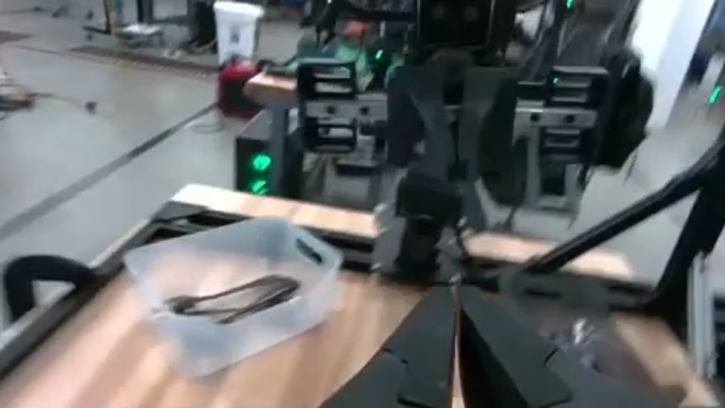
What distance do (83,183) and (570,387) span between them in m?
3.121

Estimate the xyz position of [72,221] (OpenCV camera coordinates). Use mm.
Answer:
(-1341, 85, 2437)

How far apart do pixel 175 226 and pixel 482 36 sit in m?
0.564

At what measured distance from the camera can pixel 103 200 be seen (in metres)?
2.665

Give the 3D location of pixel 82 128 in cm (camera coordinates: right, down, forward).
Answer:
(-184.3, -49.8, 347.8)

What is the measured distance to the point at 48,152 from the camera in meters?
3.102

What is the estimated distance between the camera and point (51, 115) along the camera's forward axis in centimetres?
361.1

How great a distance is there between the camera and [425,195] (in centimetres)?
64.2

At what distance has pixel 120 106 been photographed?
3949 millimetres

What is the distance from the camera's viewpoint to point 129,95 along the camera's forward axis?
4.241 meters

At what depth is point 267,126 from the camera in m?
2.359

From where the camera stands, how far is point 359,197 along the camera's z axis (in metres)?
2.618

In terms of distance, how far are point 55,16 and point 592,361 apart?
6.810m

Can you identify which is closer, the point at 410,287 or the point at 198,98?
the point at 410,287

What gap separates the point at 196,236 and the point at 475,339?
0.564m

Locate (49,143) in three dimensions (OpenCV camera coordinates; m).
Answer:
(-1.894, -0.365, 3.217)

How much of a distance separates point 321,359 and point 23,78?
464.8 cm

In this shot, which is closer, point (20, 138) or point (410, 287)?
point (410, 287)

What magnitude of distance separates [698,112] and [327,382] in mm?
5658

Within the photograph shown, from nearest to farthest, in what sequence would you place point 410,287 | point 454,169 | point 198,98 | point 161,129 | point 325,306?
1. point 454,169
2. point 325,306
3. point 410,287
4. point 161,129
5. point 198,98

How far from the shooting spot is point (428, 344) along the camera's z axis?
0.074 m

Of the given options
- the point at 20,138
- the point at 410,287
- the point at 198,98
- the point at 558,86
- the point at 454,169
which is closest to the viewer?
the point at 454,169

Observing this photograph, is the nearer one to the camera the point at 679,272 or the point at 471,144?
the point at 471,144
